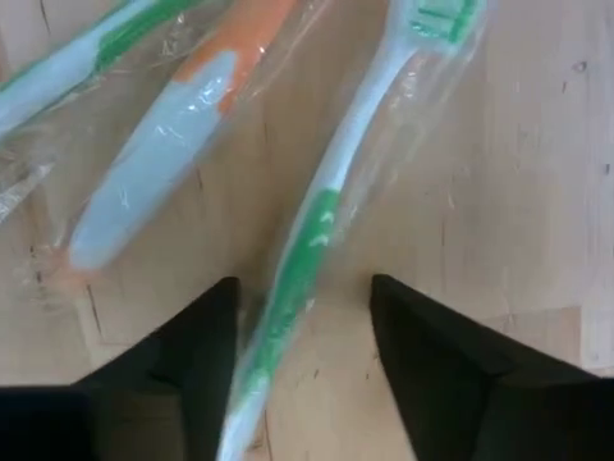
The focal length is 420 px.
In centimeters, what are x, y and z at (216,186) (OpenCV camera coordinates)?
(-1.9, -0.9, 8.5)

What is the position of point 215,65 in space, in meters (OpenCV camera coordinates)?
(-0.019, -0.034, 0.084)

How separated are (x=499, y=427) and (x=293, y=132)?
60 mm

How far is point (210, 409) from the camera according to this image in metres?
0.076

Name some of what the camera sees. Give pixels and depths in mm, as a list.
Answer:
- green-and-white wrapped toothbrush [316, 237]: 90 mm

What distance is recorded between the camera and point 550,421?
0.163 feet

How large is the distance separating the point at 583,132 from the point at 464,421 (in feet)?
0.215

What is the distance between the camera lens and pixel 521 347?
7.0cm

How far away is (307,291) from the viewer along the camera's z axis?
95mm

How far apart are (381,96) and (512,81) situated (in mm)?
27

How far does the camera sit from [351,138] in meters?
0.086

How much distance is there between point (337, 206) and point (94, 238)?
54 mm

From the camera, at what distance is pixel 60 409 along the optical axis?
3.3 centimetres

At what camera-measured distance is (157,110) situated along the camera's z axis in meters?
0.082

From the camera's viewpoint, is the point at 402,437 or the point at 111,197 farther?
the point at 402,437

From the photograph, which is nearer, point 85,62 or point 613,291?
point 85,62

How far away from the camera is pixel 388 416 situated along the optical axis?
0.347 feet
